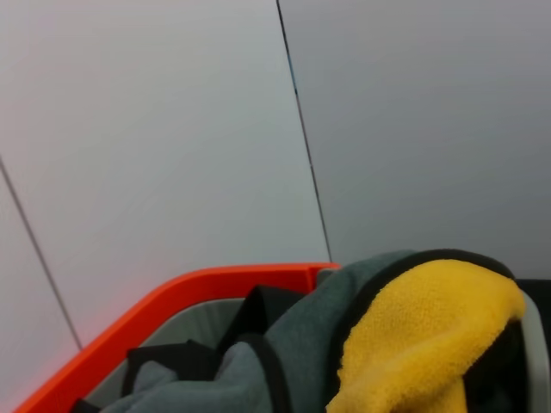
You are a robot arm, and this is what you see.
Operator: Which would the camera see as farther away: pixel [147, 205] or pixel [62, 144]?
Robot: pixel [147, 205]
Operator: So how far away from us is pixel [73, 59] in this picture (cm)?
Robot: 32.7 centimeters
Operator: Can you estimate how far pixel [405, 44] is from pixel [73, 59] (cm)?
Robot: 30.0 centimeters
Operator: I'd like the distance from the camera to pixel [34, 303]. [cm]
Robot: 30.2 centimeters
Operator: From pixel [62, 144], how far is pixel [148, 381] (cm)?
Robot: 15.5 centimeters
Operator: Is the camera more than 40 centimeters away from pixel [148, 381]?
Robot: no
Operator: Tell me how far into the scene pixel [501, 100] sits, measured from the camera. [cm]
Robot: 48.5 centimeters
